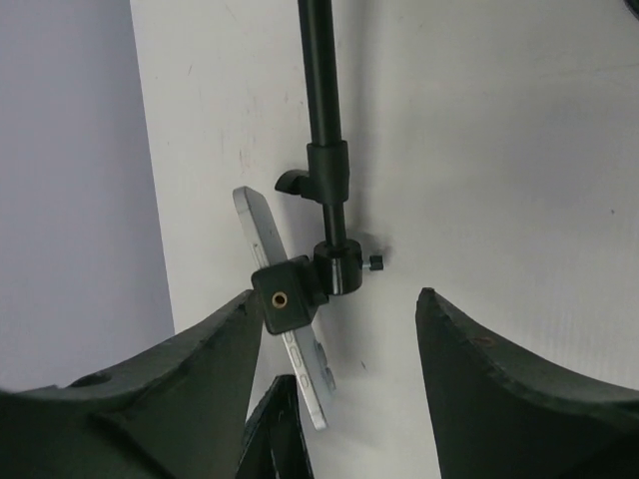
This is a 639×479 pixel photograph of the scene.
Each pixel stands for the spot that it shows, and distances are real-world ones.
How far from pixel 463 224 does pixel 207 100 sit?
0.789ft

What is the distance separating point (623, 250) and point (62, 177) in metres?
0.511

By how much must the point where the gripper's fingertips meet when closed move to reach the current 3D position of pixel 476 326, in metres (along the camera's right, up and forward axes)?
(0.035, -0.003, -0.046)

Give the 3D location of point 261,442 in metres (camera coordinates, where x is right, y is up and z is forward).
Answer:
(-0.035, -0.118, 0.250)

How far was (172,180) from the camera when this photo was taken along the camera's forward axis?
16.70 inches

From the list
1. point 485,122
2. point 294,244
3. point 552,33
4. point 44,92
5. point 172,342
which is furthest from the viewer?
point 44,92

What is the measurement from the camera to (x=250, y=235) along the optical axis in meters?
0.235

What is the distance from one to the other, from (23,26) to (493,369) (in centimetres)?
54.5

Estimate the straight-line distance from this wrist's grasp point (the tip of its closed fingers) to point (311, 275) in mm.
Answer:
89

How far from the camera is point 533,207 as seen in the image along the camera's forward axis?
0.191 meters

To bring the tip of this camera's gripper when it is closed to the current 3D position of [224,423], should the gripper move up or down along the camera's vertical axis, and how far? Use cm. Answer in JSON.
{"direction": "down", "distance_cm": 2.4}

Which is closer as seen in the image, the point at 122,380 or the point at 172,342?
the point at 122,380

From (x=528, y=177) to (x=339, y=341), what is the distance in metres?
0.169

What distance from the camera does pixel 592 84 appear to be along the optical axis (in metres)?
0.166

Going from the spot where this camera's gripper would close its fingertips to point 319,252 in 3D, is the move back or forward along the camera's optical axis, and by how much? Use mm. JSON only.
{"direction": "forward", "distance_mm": 91}

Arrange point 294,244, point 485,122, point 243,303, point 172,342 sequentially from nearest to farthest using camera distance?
point 172,342 → point 243,303 → point 485,122 → point 294,244

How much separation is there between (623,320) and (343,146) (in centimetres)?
14.8

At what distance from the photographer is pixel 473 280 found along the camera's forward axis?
21.9cm

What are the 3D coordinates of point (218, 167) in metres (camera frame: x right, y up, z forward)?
(-0.086, 0.060, 0.363)

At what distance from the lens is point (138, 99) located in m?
0.512

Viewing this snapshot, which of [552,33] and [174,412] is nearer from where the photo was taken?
[174,412]

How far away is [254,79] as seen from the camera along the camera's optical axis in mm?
309

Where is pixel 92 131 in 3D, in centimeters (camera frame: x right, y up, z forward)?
(-25.5, 12.1, 49.1)

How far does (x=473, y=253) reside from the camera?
0.216 m

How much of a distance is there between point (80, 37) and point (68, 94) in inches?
2.49

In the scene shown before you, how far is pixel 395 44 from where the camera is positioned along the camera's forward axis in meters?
0.224

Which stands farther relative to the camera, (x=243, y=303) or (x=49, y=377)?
(x=49, y=377)
